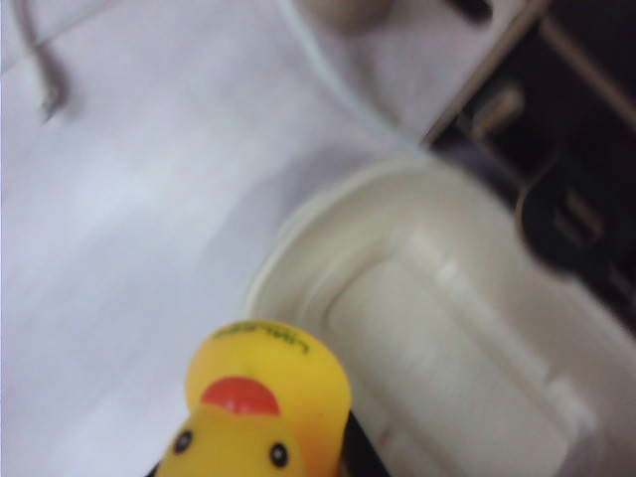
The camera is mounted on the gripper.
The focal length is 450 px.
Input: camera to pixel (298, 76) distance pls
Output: Pixel (298, 76) lies at roughly 22.3 cm from the camera.
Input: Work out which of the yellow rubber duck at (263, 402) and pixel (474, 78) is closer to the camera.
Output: Comparing how far the yellow rubber duck at (263, 402) and pixel (474, 78) are from the camera, the nearer is the yellow rubber duck at (263, 402).
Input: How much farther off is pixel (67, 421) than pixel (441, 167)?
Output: Pixel (67, 421) is more remote from the camera than pixel (441, 167) by 3.3 cm.
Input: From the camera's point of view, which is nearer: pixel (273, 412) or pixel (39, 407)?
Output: Of pixel (273, 412) and pixel (39, 407), nearest the camera position is pixel (273, 412).
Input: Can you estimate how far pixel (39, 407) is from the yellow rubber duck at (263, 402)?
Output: A string stretched from the yellow rubber duck at (263, 402) to pixel (39, 407) would measure 18.4 cm.
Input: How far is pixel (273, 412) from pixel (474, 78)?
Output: The distance of pixel (273, 412) from pixel (474, 78) is about 12.5 cm.
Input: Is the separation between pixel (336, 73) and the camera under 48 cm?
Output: Yes
